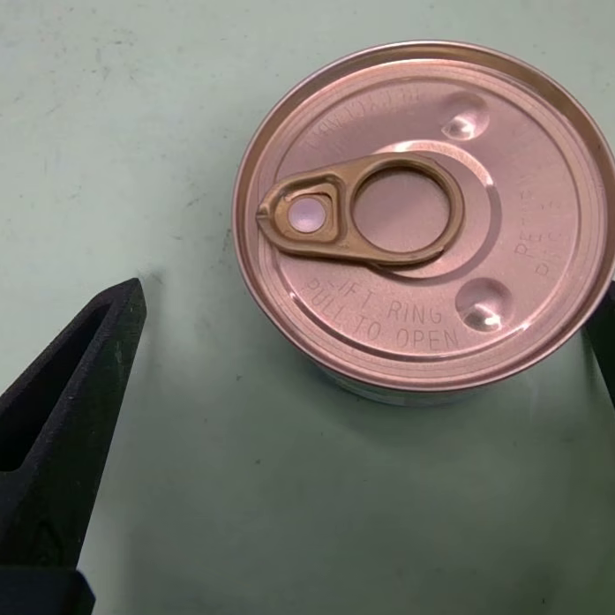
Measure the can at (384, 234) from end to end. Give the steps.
Real size ≈ 6.6 cm
Edges: (250, 292), (605, 140)
Size in the image = sqrt((605 - 250)^2 + (292 - 140)^2) = 386 px
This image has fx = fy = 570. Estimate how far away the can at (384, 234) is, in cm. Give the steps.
Depth = focal length * real size / size in the image = 570 * 6.6 / 386 = 9.7 cm
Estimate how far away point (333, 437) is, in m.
0.13
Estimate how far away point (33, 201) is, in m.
0.15
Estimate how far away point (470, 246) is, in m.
0.10
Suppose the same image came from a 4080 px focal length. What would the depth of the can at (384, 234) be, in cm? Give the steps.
Depth = focal length * real size / size in the image = 4080 * 6.6 / 386 = 69.8 cm
